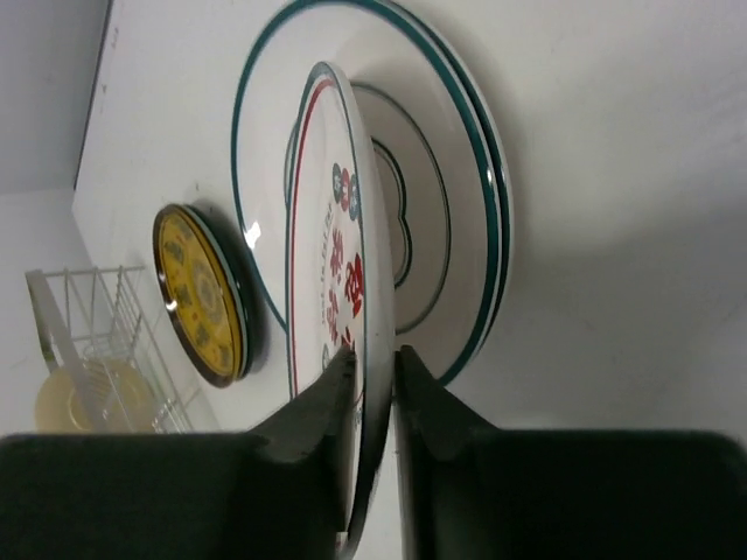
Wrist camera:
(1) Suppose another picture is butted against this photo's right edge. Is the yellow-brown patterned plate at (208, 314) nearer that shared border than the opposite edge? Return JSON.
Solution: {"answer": "no"}
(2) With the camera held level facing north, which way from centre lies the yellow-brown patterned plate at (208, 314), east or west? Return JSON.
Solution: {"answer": "west"}
